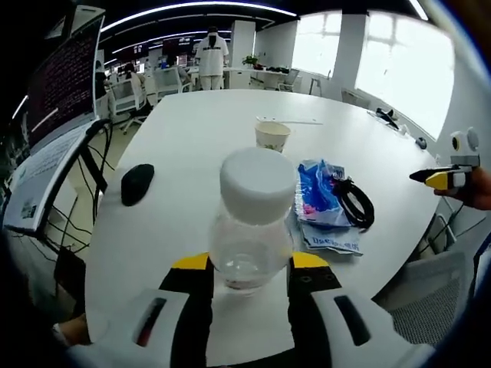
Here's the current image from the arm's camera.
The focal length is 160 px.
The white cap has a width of 2.8cm.
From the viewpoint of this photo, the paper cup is 29.5cm away.
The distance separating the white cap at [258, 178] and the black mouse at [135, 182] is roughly 29.5cm.
